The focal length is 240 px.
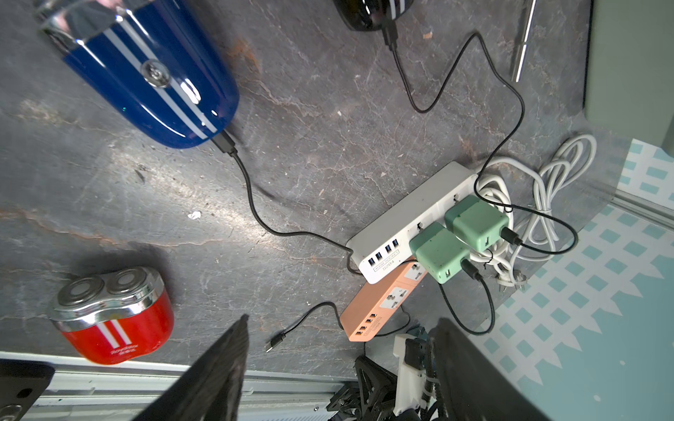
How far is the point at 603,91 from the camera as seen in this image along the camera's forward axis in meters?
0.287

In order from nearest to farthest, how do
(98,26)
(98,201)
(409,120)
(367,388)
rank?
1. (98,26)
2. (98,201)
3. (409,120)
4. (367,388)

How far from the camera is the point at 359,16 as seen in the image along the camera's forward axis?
13.5cm

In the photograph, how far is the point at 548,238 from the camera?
394 mm

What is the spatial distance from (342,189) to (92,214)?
0.176 m

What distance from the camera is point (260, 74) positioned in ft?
0.491

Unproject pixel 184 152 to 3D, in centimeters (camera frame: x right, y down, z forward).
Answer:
(-10.1, -3.2, 15.3)

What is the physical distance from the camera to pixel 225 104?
126mm

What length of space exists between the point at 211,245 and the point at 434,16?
24.2 cm

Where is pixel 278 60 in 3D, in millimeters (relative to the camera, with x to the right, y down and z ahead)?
(-39, -86, 150)

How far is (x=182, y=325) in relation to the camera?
218 mm

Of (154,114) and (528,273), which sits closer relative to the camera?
(154,114)

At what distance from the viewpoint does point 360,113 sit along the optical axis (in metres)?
0.191

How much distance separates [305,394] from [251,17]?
47.5cm

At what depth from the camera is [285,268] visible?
239 mm

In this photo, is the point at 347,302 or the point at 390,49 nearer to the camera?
the point at 390,49

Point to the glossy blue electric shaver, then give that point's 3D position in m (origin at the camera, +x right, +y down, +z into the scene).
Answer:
[153, 72], at (-0.082, -0.054, 0.103)
